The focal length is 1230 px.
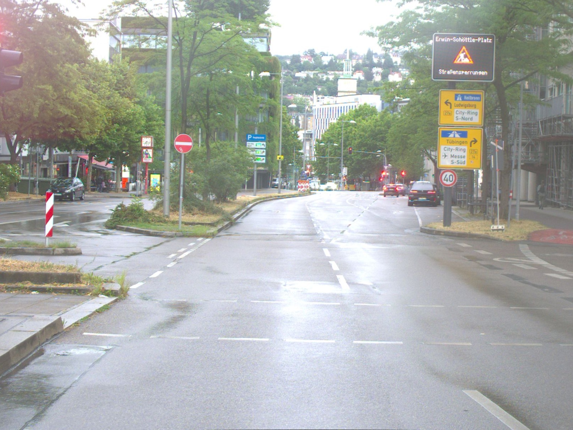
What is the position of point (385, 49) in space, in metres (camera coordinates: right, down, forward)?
(3.39, -5.59, 41.67)

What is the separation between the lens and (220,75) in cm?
5668

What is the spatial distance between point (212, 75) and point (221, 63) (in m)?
0.67

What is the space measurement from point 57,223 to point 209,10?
20.9 m

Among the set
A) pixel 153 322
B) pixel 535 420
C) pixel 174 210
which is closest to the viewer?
pixel 535 420

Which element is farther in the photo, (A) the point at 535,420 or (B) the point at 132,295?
(B) the point at 132,295

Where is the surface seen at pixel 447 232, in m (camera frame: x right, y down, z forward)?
(5.20, 0.56, 39.56)

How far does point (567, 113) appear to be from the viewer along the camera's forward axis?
71375 millimetres

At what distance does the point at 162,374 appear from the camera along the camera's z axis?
10252mm

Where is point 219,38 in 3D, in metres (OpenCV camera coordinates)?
(-2.76, -7.26, 50.83)

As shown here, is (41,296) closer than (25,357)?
No

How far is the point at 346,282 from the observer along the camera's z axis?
64.9 ft

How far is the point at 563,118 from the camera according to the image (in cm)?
7162

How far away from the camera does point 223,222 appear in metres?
42.6

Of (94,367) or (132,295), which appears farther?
(132,295)

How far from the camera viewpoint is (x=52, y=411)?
8.42 metres

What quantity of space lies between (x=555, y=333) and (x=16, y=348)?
6099 millimetres

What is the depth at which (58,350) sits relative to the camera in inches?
455

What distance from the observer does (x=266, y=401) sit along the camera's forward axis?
29.1ft

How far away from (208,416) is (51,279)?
9.18 meters

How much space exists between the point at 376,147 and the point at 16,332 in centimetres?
3131

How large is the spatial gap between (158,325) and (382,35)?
1411 inches

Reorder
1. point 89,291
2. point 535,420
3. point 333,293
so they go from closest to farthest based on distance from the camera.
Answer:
point 535,420, point 89,291, point 333,293
